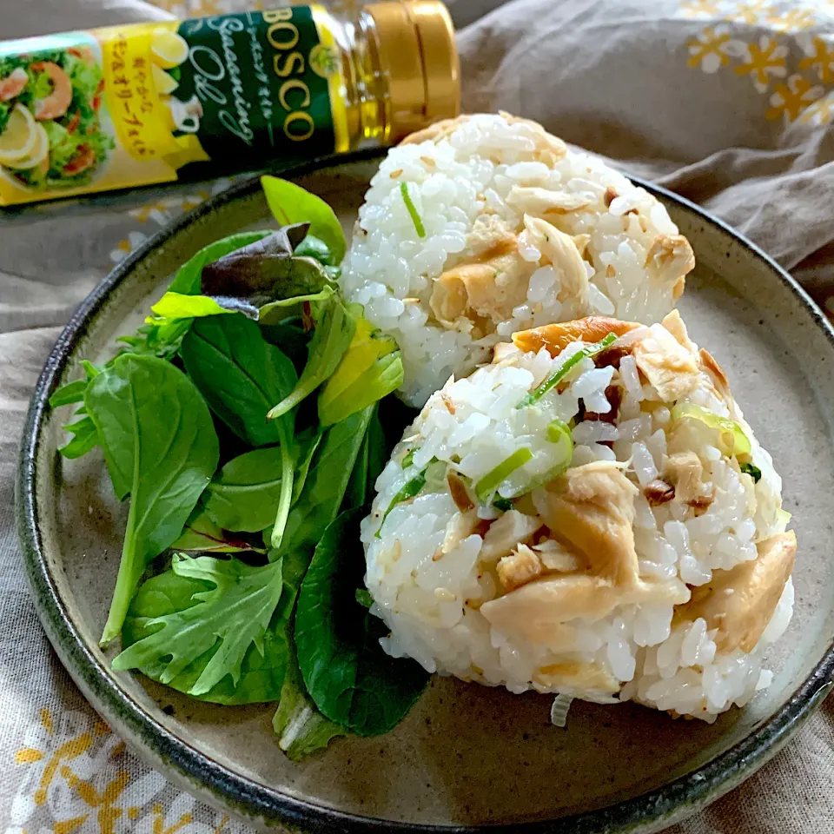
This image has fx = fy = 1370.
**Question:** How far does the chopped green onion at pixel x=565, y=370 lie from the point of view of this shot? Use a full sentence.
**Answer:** The chopped green onion at pixel x=565, y=370 sits about 27.0 cm away.

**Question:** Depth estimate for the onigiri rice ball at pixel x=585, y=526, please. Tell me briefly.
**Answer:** Depth: 25.4 cm.

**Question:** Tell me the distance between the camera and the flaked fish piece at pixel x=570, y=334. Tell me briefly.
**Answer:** 28.1 cm or so.

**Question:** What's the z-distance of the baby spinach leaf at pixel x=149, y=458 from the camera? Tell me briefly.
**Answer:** Estimated at 30.0 cm.

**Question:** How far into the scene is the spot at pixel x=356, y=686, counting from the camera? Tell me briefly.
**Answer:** The depth is 27.3 cm.

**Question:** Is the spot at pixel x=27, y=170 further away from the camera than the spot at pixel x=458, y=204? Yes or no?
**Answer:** Yes

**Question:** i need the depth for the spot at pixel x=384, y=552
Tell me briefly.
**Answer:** The spot at pixel x=384, y=552 sits about 26.8 cm away.

